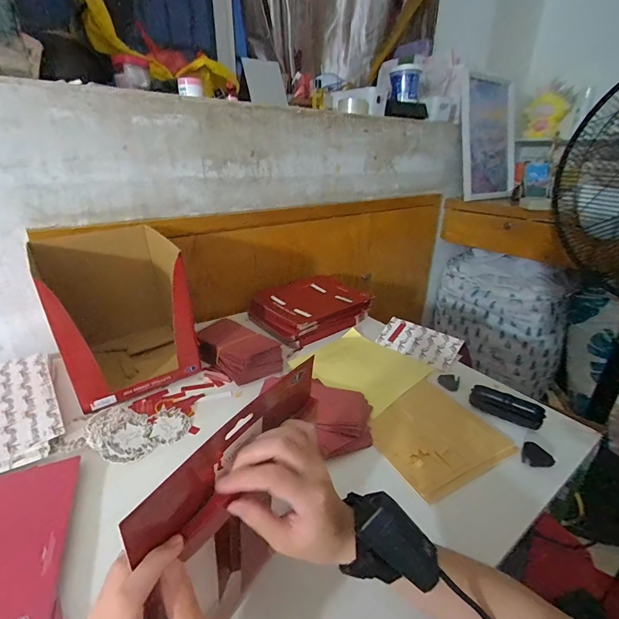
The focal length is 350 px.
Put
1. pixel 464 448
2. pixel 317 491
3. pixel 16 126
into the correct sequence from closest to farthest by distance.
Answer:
pixel 317 491, pixel 464 448, pixel 16 126

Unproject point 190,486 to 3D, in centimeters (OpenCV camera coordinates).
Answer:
(-8.3, 12.3, 24.2)

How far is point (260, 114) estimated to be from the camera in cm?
86.7

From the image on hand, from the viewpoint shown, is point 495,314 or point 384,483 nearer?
point 384,483

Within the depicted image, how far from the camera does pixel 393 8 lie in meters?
1.547

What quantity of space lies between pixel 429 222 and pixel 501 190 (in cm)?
36.8

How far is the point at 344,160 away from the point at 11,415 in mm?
1002

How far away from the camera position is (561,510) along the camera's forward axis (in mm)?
872

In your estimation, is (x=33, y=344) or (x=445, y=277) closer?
(x=33, y=344)

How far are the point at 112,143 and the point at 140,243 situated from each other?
20.5cm

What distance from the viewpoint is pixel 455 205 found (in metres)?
1.468

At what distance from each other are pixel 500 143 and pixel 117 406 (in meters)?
1.841

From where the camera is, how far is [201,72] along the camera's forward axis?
43.13 inches

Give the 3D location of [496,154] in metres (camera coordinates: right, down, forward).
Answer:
(0.890, -0.741, 1.662)

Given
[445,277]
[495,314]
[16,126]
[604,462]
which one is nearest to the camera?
[16,126]

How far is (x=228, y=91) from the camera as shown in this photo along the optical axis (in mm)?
1122

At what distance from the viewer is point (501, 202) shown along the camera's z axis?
1.325 metres

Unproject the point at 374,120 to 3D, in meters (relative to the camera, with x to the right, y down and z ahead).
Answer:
(0.199, -0.582, 1.072)

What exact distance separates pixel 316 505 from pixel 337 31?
194.8 centimetres

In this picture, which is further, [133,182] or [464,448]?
[133,182]

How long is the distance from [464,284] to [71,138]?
1367 millimetres

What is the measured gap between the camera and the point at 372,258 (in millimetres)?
1430

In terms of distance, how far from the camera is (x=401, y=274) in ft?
4.996
